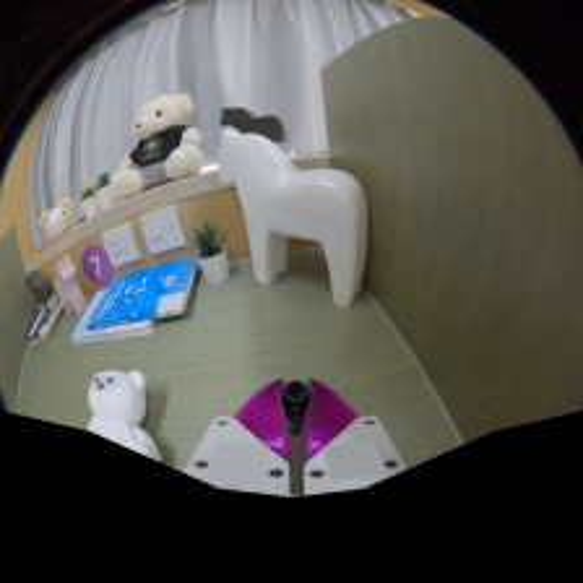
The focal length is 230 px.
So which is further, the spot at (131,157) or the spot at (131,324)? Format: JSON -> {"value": "spot at (131,157)"}
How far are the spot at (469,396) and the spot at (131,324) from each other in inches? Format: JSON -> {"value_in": 18.4}
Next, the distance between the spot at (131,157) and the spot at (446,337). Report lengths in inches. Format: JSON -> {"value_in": 26.5}
